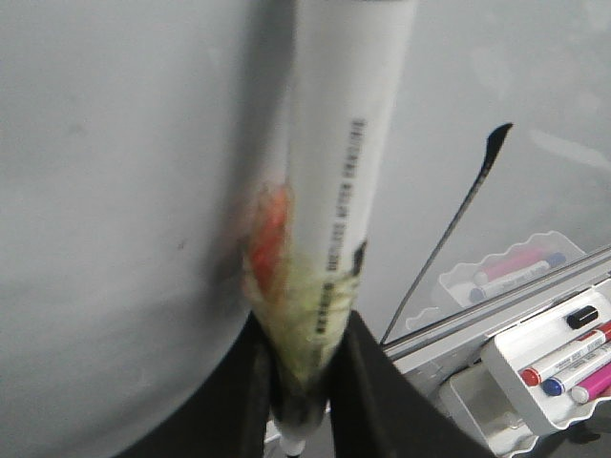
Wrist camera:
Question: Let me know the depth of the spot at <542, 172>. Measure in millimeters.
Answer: Roughly 168 mm

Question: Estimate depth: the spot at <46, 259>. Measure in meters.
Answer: Roughly 0.084 m

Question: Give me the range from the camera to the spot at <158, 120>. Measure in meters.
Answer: Roughly 0.073 m

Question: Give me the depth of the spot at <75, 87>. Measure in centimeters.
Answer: Roughly 6.4 cm

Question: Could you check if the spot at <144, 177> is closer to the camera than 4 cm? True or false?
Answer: False

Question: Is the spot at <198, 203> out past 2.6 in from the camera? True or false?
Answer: True

